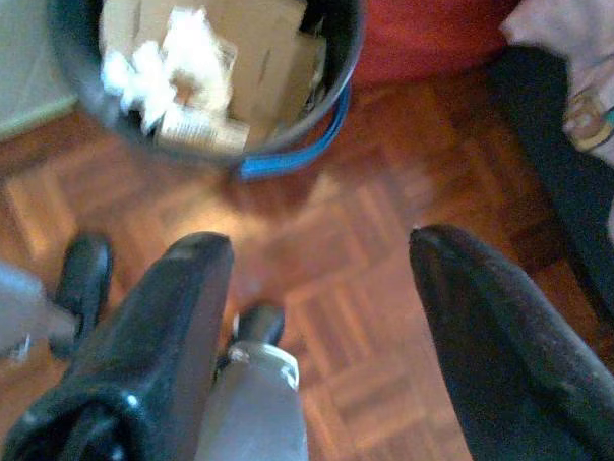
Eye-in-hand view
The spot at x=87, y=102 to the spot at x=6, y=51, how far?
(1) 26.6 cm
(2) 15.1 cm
(1)
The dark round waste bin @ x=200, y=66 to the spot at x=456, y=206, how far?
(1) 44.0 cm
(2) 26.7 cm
(1)
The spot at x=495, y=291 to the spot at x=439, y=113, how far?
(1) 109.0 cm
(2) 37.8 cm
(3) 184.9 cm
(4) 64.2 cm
(4)
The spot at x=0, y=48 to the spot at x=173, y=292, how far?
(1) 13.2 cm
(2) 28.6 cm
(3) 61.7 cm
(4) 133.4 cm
(3)
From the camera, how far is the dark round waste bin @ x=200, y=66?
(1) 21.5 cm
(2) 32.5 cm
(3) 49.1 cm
(3)
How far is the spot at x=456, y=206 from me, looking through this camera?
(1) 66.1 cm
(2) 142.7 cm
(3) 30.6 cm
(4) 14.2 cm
(1)
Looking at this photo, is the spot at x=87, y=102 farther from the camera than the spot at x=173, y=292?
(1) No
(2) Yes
(2)
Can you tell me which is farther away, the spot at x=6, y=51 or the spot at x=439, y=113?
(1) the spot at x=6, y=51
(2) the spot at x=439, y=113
(2)
